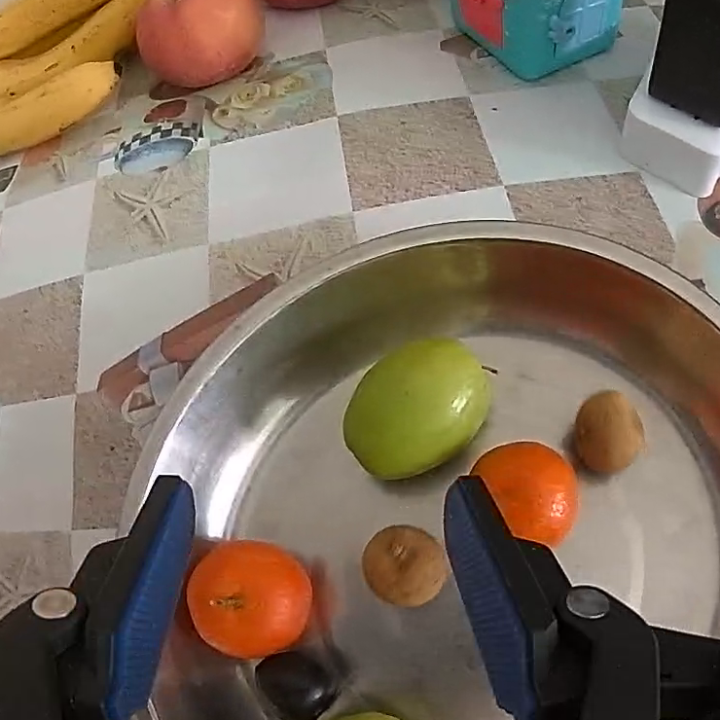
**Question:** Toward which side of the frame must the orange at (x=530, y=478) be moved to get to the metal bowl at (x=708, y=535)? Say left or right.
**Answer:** right

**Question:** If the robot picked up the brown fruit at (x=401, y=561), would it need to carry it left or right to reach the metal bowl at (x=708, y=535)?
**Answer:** right

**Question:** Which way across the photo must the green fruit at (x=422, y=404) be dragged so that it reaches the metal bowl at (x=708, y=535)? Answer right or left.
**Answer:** right

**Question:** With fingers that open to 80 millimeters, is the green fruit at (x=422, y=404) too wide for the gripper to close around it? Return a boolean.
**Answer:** false

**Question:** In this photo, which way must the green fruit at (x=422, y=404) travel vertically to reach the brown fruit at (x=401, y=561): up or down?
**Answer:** down

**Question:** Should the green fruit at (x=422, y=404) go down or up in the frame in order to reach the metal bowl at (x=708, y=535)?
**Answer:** down

